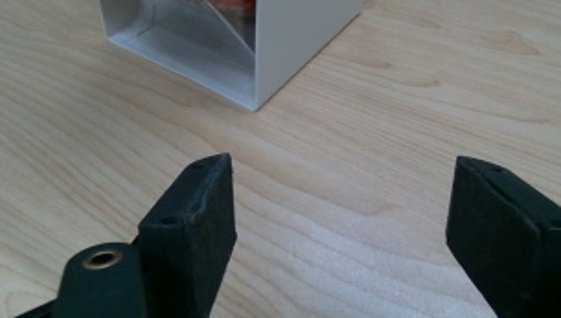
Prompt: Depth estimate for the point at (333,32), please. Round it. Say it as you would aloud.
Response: Eleven inches

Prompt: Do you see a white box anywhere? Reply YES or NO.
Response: YES

